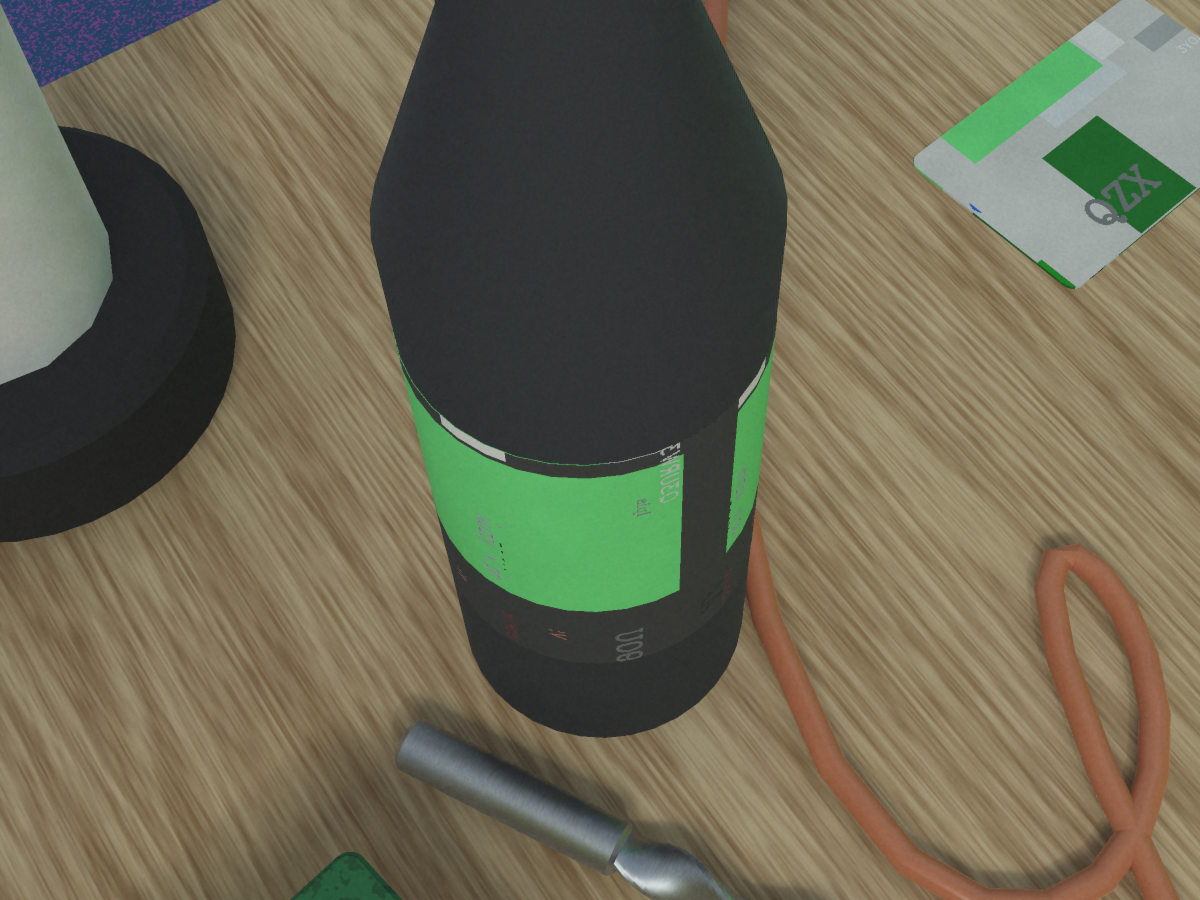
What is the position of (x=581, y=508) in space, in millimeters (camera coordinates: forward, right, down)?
(253, -3, 9)

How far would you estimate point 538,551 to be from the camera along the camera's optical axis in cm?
26.9

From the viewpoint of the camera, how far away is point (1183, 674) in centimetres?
34.5

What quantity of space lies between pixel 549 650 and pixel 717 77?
0.130 meters

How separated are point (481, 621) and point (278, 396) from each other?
9.9 centimetres

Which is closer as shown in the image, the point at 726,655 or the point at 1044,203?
the point at 726,655

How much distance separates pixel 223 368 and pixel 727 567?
0.141 metres

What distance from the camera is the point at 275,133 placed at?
1.396 ft

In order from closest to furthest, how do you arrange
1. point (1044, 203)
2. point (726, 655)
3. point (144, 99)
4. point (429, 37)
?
1. point (429, 37)
2. point (726, 655)
3. point (1044, 203)
4. point (144, 99)

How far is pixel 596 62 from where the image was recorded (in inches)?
7.48

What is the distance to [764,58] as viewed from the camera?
0.434 meters

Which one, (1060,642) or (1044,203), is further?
(1044,203)

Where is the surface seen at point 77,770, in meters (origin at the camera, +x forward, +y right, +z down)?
(0.341, -0.108, 0.066)

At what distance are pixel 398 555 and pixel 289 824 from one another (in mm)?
63

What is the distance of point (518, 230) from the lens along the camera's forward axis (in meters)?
0.208

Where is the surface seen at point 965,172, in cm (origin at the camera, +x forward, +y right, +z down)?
(41.2, 9.1, -6.9)

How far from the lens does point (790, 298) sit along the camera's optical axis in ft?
1.296

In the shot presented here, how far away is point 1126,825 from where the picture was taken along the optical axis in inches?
12.72

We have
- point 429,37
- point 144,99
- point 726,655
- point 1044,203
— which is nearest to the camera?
point 429,37

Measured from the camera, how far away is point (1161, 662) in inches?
13.63

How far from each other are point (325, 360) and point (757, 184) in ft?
0.620

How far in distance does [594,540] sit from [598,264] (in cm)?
6.5
